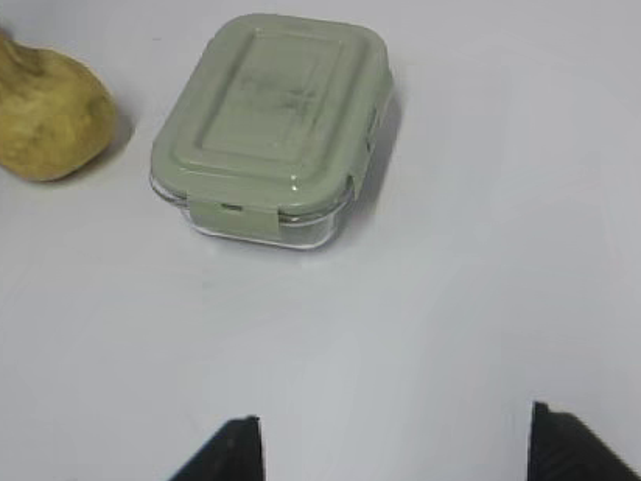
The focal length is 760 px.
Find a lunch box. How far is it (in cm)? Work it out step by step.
Location: (274, 126)
Edges: (180, 96), (370, 159)
Size in pixels = sqrt((370 - 180)^2 + (159 - 96)^2) = 200 px
Physical size ≈ 10.6 cm
Distance from the camera = focal length * physical size / size in pixels = 760 * 10.6 / 200 = 40.3 cm
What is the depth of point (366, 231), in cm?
42.6
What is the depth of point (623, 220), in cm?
43.0
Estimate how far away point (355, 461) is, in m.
0.351
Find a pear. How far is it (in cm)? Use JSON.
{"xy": [36, 106], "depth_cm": 40.5}
